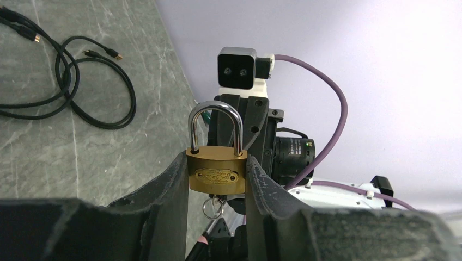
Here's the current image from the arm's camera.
What would you say the width of the brass padlock is (cm)? Return JSON.
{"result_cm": 3.1}
What's the span of the brass padlock along its longest direction (cm)? Return JSON.
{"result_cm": 5.3}
What is the depth value of the brass padlock (cm)? Return JSON.
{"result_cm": 13.2}
